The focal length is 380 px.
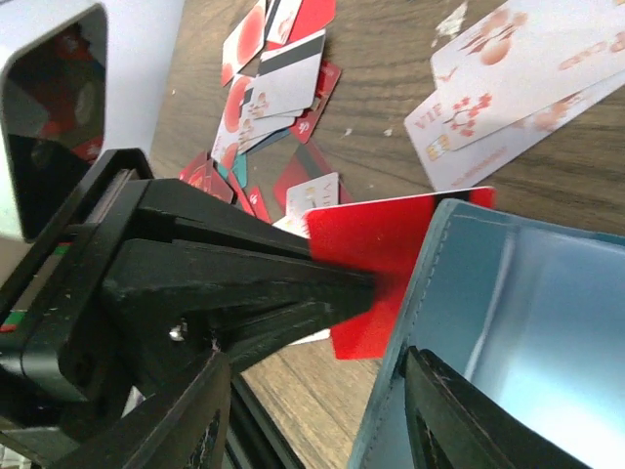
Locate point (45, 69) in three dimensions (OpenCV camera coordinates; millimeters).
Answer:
(-53, -33, 75)

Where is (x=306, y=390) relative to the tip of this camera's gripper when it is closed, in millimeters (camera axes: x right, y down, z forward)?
(-4, 62, 139)

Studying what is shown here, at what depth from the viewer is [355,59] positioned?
0.236m

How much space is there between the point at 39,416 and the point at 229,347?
5.8 centimetres

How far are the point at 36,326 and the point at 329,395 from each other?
0.167 metres

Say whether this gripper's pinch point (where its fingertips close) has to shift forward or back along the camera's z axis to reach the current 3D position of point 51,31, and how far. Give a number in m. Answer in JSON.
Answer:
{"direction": "back", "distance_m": 0.024}

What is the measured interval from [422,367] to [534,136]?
0.112m

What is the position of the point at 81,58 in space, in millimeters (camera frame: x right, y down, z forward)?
(-52, -40, 86)

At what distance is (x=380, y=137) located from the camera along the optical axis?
21.2 centimetres

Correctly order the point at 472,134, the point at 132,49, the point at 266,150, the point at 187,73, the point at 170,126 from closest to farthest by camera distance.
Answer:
the point at 472,134 → the point at 266,150 → the point at 187,73 → the point at 170,126 → the point at 132,49

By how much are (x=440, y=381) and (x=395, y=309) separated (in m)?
0.063

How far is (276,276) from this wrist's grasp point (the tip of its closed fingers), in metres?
0.031

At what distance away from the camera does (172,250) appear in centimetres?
11.0

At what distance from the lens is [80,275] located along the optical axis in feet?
0.323

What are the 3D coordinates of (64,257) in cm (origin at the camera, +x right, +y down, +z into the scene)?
(-6.7, 0.6, 10.3)

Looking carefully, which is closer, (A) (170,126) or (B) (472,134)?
(B) (472,134)

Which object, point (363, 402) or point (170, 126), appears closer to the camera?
point (363, 402)

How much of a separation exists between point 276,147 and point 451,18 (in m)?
0.152

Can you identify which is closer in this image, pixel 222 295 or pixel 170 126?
pixel 222 295

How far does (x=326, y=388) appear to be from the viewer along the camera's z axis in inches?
8.68

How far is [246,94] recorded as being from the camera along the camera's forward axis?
343 millimetres

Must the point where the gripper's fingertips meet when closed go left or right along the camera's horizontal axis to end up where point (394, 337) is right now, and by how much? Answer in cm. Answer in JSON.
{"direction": "right", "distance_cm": 1.8}

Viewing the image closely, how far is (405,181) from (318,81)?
0.367 ft

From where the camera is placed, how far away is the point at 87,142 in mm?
108

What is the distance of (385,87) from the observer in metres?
0.213

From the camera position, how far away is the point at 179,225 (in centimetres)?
11.8

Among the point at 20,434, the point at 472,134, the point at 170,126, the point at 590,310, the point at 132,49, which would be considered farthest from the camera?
the point at 132,49
